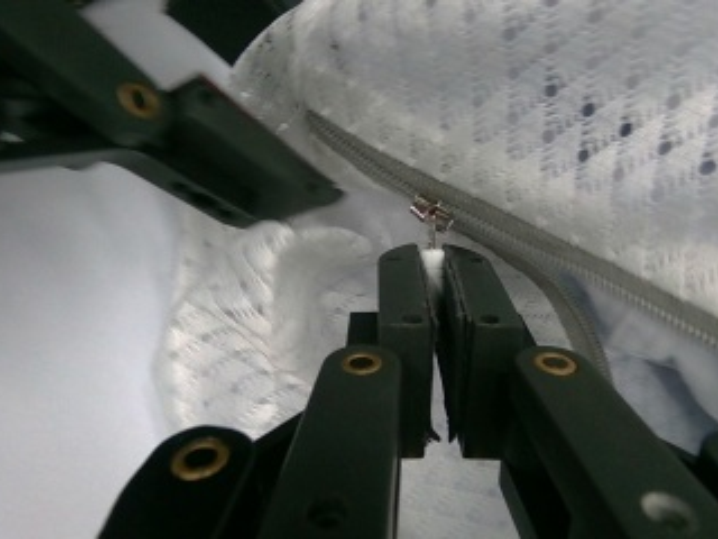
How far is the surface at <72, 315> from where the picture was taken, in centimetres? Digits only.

12.5

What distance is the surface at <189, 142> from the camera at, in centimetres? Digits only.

9.0

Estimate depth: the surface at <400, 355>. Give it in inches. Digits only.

3.2

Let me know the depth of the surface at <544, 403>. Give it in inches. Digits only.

2.5

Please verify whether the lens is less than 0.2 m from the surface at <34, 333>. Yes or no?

yes

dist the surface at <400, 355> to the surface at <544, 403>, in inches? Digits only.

1.0

